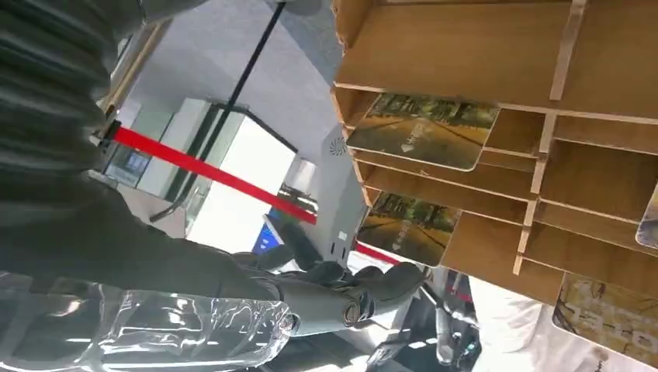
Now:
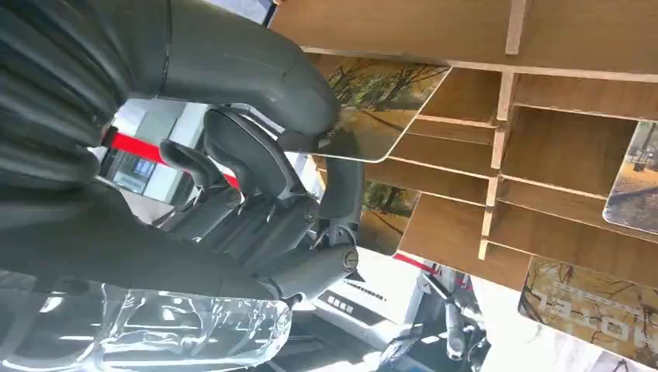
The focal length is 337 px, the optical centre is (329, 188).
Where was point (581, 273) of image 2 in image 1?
[613, 290]
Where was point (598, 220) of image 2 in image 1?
[630, 242]
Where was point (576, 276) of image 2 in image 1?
[608, 292]
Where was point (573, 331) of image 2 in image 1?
[606, 342]
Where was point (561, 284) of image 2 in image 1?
[593, 299]
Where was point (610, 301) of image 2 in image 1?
[640, 316]
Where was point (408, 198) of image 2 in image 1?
[450, 216]
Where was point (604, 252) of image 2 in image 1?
[634, 271]
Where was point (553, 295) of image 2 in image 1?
[586, 309]
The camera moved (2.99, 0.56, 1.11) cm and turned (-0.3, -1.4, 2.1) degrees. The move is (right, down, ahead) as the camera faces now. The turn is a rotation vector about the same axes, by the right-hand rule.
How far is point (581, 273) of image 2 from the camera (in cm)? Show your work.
In image 1: (613, 290)
Lens distortion: small
Without the rotation = (613, 290) rotated by (0.3, 1.4, -2.1) degrees = (631, 279)
Disparity in x = 631 − 581 = 50 px
Pixels from centre = 631 − 329 = 302 px
Depth = (focal length × move right − pixels from centre × move ahead) ÷ disparity = (337 × 2.99 − 302 × 1.11) ÷ 50 = (1007.63 − 335.22) ÷ 50 = 672.41 ÷ 50 = 13.4 cm
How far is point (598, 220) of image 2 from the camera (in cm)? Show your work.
In image 1: (630, 242)
Lens distortion: small
Without the rotation = (630, 242) rotated by (0.3, 1.4, -2.1) degrees = (647, 230)
Disparity in x = 647 − 598 = 49 px
Pixels from centre = 647 − 329 = 318 px
Depth = (focal length × move right − pixels from centre × move ahead) ÷ disparity = (337 × 2.99 − 318 × 1.11) ÷ 49 = (1007.63 − 352.98) ÷ 49 = 654.65 ÷ 49 = 13.4 cm
